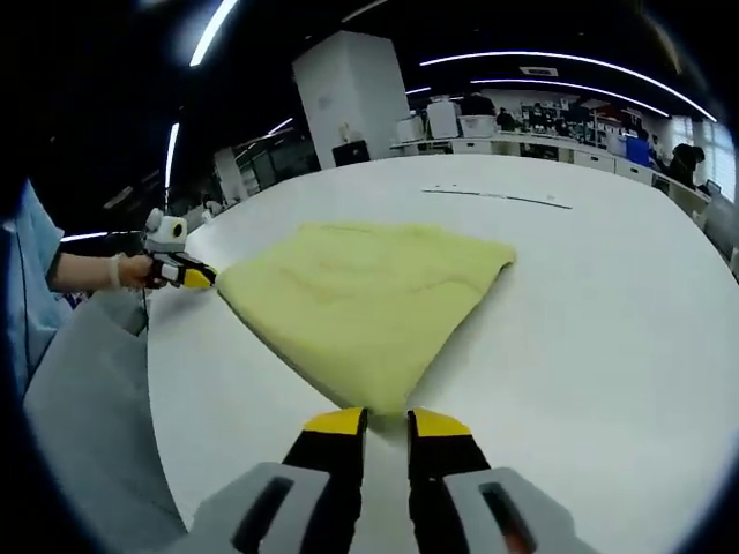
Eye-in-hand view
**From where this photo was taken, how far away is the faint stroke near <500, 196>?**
35.1 centimeters

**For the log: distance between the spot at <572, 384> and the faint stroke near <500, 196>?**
34.0 centimeters

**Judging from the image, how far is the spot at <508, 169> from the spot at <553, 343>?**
56.6 centimeters

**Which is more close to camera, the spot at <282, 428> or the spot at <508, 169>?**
the spot at <282, 428>

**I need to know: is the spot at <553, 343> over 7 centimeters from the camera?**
yes

